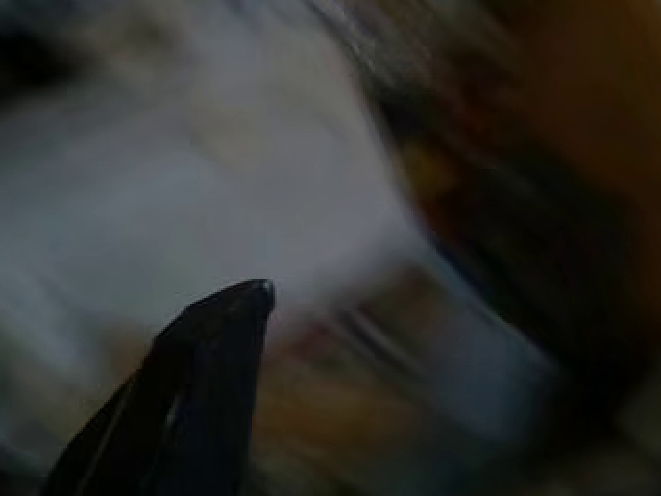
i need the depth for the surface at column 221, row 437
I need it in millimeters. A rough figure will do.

Maybe 92 millimeters.

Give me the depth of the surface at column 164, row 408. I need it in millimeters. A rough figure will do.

Close to 80 millimeters.

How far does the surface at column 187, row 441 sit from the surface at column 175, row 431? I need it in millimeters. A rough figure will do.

It's about 3 millimeters.

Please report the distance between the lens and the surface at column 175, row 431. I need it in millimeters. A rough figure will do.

78 millimeters, roughly.

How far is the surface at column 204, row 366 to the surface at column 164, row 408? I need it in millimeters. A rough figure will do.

Straight line: 8 millimeters.

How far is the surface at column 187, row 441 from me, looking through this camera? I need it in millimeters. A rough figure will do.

I'd estimate 80 millimeters.

